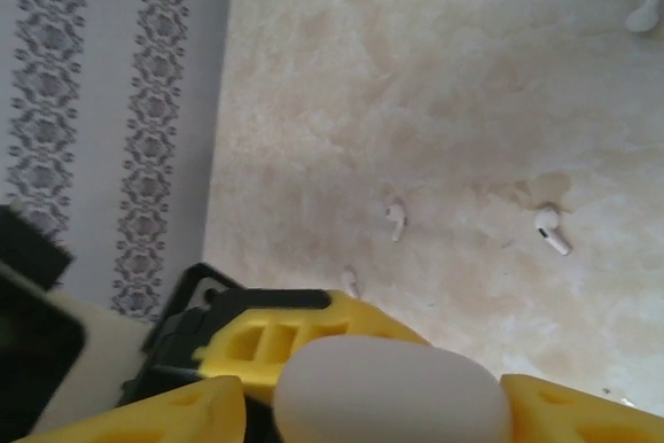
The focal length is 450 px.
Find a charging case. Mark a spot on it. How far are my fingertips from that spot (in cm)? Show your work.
Where the fingertips would meet: pixel (370, 398), depth ~ 9.3 cm
Charging case: pixel (390, 412), depth ~ 7.3 cm
Ahead = object depth - fingertip depth = 7.3 - 9.3 = -2.0 cm
Right of the fingertips ~ 0.3 cm
Down from the fingertips ~ -0.5 cm
Distance = sqrt(ahead**2 + right**2 + down**2) = sqrt((-2.0)**2 + 0.3**2 + (-0.5)**2) = 2.1 cm
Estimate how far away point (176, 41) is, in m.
0.678
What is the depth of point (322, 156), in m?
0.482
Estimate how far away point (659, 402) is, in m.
0.252
